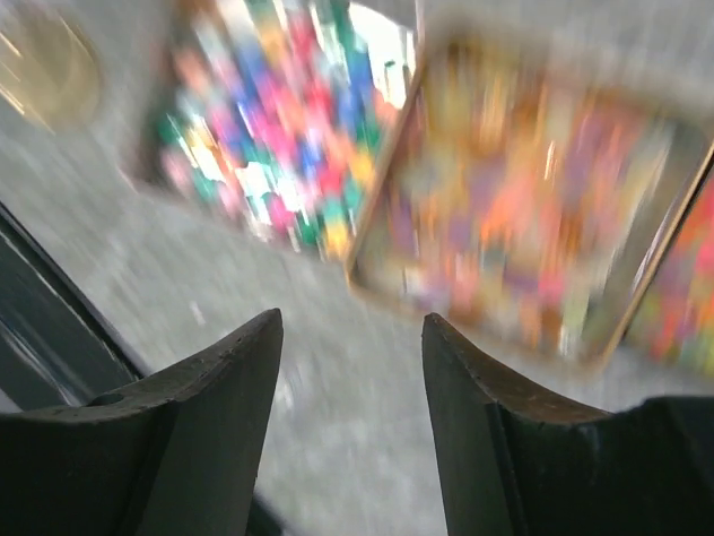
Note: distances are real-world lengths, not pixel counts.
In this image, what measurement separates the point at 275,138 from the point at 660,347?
32.3cm

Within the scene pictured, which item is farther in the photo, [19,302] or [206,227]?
[19,302]

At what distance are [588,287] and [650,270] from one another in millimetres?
41

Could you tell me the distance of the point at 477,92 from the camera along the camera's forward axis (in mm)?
304

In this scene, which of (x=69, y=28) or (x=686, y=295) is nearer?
(x=686, y=295)

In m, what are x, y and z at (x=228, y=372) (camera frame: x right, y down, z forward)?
(-0.028, 0.023, 0.097)

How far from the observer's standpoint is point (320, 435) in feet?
1.282

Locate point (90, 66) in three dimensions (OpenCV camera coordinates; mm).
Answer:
(-209, -159, 349)

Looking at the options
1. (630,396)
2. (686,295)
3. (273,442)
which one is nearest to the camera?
(686,295)

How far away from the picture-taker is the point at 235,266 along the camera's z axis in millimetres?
373

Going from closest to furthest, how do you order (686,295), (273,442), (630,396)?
1. (686,295)
2. (630,396)
3. (273,442)

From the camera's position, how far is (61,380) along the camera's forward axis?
16.38 inches

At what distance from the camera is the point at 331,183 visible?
0.330 meters

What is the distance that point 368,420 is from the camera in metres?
0.381

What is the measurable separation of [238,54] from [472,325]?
267 mm

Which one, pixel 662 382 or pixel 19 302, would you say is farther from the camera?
pixel 19 302

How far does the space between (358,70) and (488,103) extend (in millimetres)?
94

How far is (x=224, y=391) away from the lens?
3.69 inches

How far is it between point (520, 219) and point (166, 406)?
0.290 meters

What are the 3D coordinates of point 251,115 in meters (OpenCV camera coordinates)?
(-0.079, -0.114, 0.333)

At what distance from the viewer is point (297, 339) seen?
37.7 cm

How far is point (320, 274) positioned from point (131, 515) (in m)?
0.301

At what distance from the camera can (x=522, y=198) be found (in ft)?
1.023
